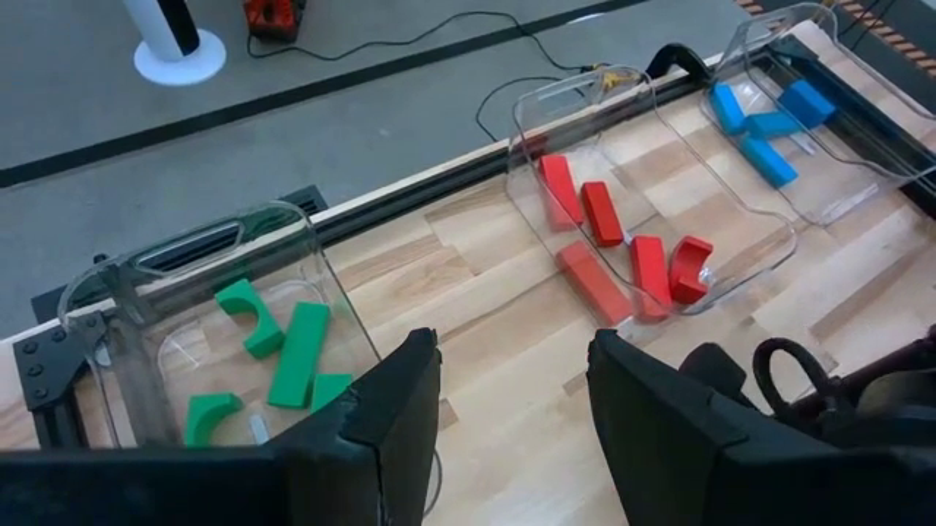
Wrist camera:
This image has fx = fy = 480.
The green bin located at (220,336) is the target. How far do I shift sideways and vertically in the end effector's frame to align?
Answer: left 23.2 centimetres; down 14.3 centimetres
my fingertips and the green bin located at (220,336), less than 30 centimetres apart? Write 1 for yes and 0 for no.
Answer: 0
